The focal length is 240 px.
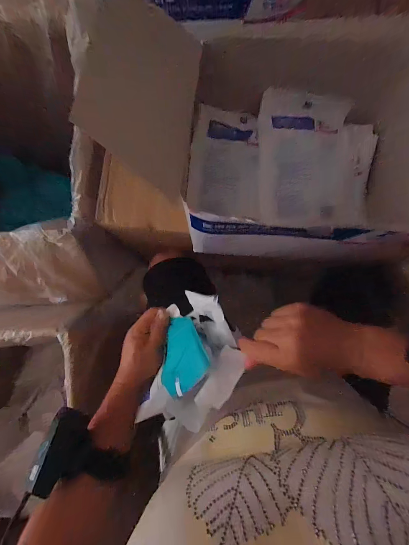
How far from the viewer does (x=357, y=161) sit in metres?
0.34

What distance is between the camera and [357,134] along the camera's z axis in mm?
334

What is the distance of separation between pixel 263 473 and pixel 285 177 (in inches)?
12.48

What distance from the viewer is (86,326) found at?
1.469 feet

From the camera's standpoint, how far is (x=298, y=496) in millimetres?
156

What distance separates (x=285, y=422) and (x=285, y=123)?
1.191 ft

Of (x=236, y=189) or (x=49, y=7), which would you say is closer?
(x=236, y=189)

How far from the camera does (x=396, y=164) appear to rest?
32.7cm

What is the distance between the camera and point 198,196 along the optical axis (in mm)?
313

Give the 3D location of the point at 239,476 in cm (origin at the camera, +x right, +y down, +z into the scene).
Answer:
(2.5, 14.3, 16.9)

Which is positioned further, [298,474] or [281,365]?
[281,365]

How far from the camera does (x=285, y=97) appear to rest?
32.7 cm

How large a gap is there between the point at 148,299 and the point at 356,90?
0.49 meters

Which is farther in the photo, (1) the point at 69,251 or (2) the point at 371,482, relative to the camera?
(1) the point at 69,251

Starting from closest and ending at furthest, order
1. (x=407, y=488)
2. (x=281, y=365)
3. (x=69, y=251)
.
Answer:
(x=407, y=488)
(x=281, y=365)
(x=69, y=251)

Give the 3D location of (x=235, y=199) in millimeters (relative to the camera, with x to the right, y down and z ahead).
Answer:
(41, -96, 319)

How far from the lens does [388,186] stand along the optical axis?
13.43 inches

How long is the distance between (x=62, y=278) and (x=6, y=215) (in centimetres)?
49.1

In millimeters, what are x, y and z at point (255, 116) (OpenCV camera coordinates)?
(70, -214, 330)

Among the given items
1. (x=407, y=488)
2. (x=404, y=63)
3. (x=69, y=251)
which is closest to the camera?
(x=407, y=488)

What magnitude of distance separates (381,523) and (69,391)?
40.2 centimetres

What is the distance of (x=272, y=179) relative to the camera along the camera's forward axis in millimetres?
324

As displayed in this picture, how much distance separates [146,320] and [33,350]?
690 mm
